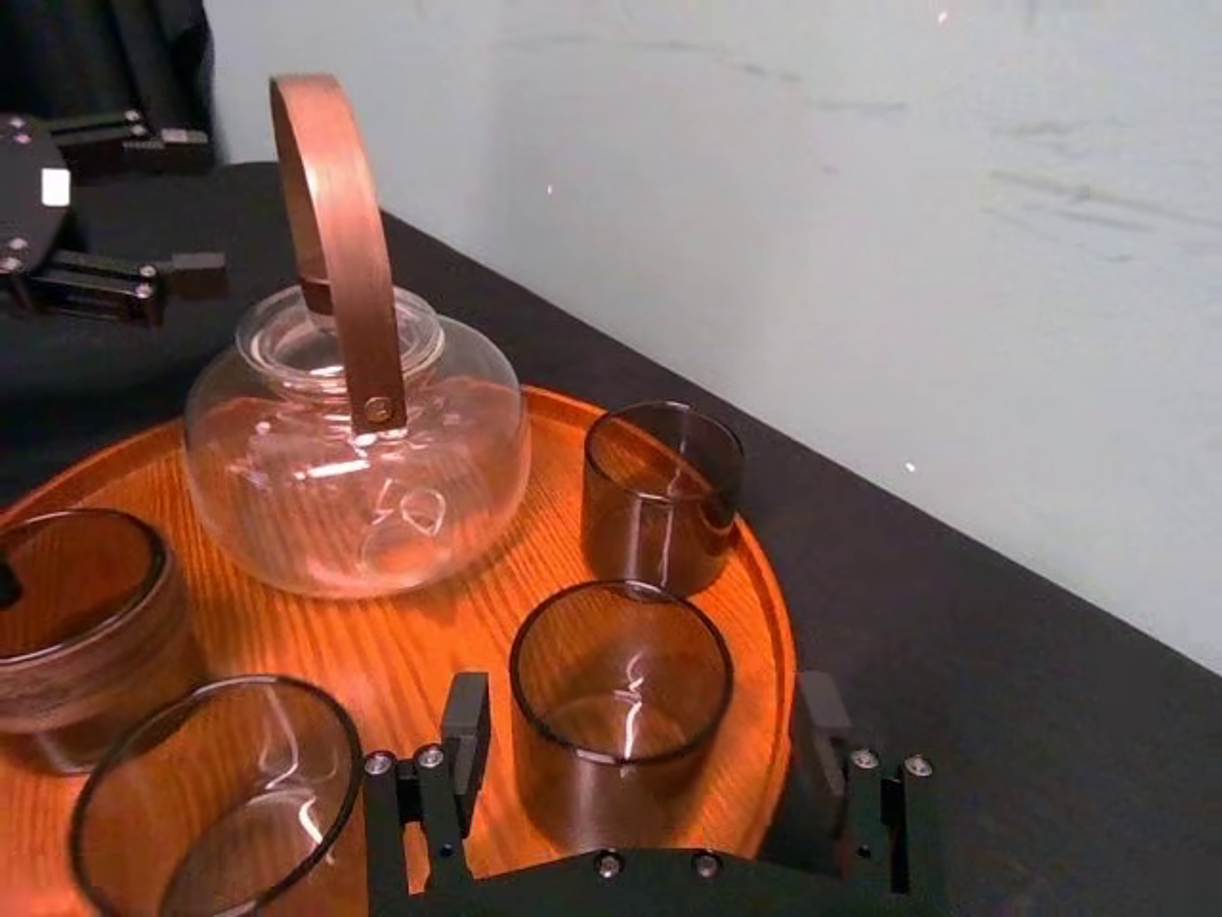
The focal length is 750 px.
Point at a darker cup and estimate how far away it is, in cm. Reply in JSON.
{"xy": [663, 467], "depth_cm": 33.9}
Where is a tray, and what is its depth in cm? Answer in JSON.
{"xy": [384, 654], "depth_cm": 28.9}
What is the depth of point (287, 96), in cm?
22.9
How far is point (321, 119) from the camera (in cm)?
22.5
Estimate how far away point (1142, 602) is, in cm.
33.0
